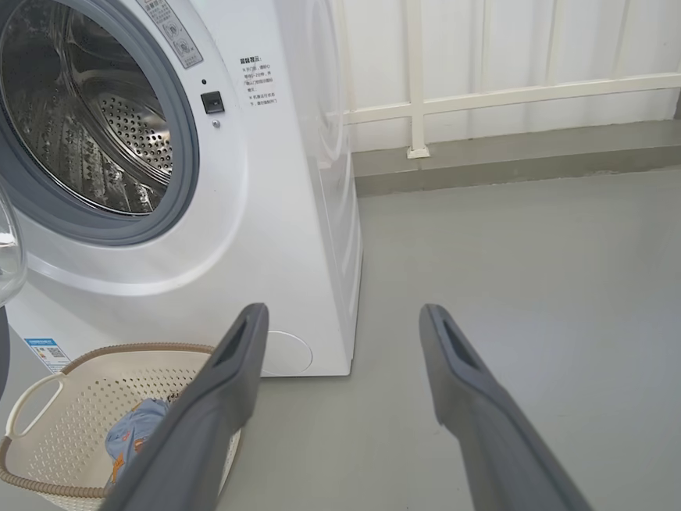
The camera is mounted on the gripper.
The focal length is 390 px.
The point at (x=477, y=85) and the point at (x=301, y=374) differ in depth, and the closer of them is the point at (x=301, y=374).
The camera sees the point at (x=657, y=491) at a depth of 41 cm.
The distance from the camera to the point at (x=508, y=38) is 100 cm.
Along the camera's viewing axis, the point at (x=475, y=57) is 104 cm out.
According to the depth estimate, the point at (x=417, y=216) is 104 cm from the camera.
